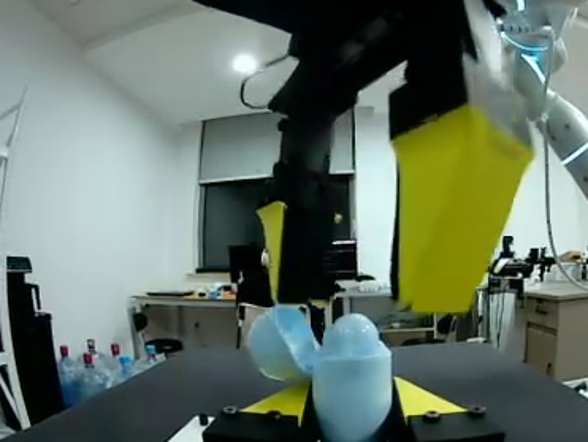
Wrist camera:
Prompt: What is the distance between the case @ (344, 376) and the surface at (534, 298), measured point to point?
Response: 198 cm

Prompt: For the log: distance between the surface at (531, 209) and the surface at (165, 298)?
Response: 318 cm

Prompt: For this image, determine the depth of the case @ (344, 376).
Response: 8 cm

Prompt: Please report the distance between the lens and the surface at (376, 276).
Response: 283 cm

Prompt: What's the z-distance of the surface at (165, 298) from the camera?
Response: 234 cm

